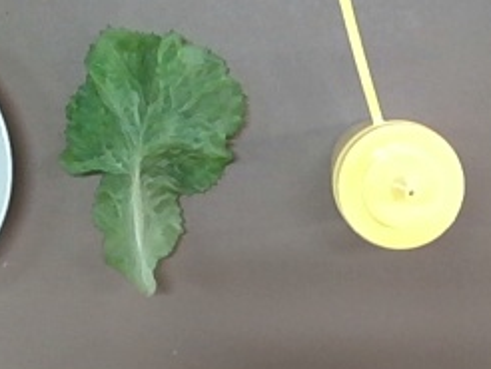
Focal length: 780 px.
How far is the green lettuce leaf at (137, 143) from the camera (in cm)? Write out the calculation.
Actual span ~ 13.5 cm
Opposite edges: (94, 217), (194, 47)
Span in pixels = sqrt((194 - 94)**2 + (217 - 47)**2) = 197 px
Distance = focal length * actual span / span in pixels = 780 * 13.5 / 197 = 53.5 cm
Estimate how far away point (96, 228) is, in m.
0.542
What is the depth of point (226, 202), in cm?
53.8
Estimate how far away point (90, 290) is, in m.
0.547
